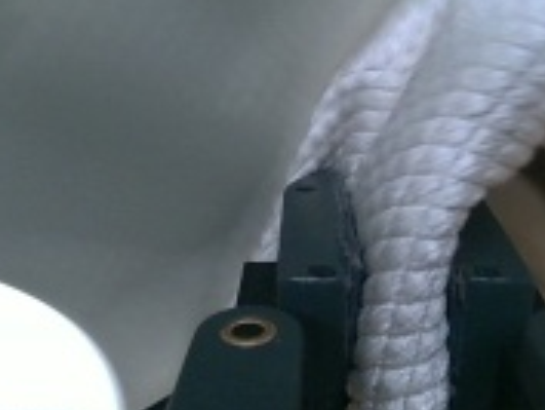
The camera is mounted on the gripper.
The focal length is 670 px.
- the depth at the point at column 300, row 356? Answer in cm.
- Approximately 6.9 centimetres
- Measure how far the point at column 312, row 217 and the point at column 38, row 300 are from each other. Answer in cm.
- Approximately 7.9 centimetres
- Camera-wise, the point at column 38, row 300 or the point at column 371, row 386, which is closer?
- The point at column 371, row 386
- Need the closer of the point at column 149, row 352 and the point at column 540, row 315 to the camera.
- The point at column 540, row 315
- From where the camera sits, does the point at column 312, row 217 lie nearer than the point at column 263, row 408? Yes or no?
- No
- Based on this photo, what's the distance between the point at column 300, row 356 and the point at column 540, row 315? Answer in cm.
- Approximately 2.9 centimetres
